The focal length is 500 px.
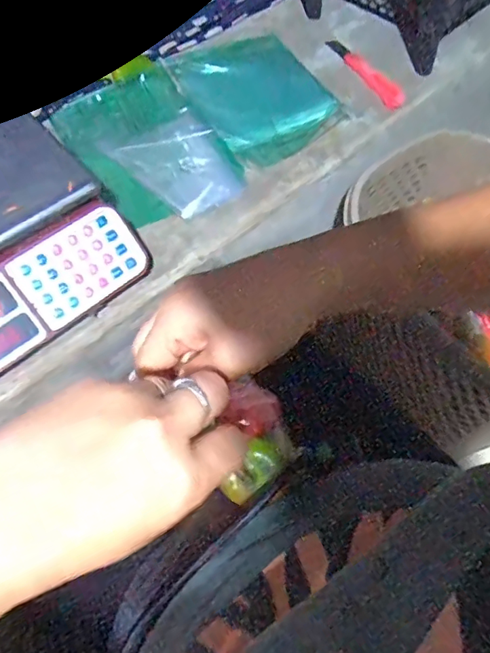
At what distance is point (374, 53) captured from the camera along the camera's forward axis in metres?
0.79

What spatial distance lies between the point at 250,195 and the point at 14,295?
32.1 centimetres

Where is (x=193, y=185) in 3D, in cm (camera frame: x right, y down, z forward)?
(-6.8, -18.8, 66.7)

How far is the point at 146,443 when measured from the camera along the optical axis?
0.19m

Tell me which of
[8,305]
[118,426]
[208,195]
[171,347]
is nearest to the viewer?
[118,426]

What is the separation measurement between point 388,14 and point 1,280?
757 millimetres

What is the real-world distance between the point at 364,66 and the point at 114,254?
0.51 m

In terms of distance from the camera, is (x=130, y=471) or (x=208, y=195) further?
(x=208, y=195)

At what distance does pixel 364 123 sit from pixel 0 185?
520mm

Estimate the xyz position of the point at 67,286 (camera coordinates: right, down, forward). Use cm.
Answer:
(-19.0, -4.3, 53.6)

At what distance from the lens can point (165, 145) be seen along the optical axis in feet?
2.24

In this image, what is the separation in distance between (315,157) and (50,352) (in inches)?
17.21

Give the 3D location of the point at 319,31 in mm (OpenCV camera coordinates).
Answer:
(125, -490, 830)

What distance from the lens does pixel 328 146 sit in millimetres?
706

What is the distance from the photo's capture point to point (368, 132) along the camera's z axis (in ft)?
2.34

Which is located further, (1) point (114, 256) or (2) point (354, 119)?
(2) point (354, 119)

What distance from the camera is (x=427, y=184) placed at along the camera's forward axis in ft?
2.68

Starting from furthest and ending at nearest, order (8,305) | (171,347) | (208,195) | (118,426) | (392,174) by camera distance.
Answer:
(392,174)
(208,195)
(8,305)
(171,347)
(118,426)

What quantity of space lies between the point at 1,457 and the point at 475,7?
927mm

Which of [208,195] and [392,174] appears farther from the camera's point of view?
[392,174]

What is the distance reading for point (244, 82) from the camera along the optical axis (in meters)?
0.77

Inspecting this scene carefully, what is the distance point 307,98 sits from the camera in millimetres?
749

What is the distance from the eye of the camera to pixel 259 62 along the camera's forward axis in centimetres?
77.3
